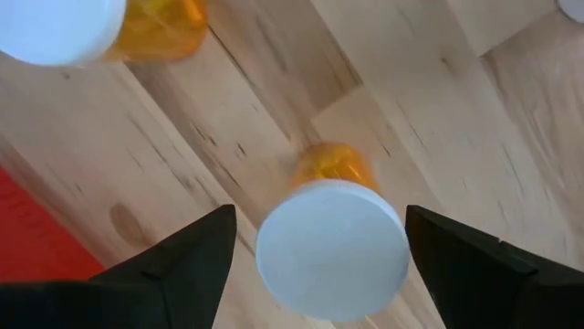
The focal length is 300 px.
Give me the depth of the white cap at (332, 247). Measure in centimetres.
Approx. 8.2cm
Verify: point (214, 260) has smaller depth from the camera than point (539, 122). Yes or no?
Yes
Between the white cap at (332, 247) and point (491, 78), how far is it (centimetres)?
Approx. 10.2cm
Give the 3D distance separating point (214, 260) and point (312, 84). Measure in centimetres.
Approx. 8.7cm
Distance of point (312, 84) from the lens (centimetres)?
Approx. 13.4cm
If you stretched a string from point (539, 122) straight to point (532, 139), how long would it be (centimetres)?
Approx. 0.7cm
